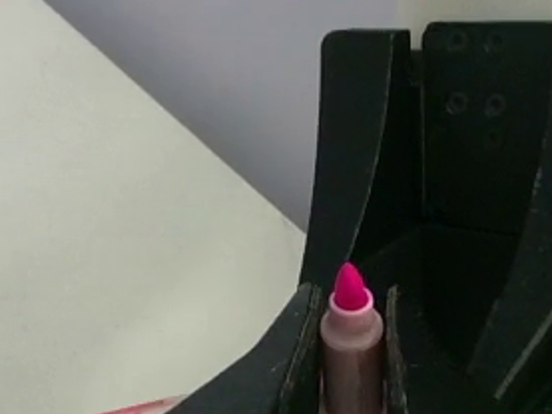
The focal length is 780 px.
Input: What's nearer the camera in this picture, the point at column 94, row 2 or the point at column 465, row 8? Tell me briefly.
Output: The point at column 465, row 8 is closer.
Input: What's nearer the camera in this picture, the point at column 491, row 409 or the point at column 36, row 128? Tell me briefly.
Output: The point at column 491, row 409 is closer.
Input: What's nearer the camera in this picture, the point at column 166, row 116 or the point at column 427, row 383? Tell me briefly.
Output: The point at column 427, row 383 is closer.
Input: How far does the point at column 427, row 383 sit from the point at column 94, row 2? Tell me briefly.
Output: Just about 28.5 inches.
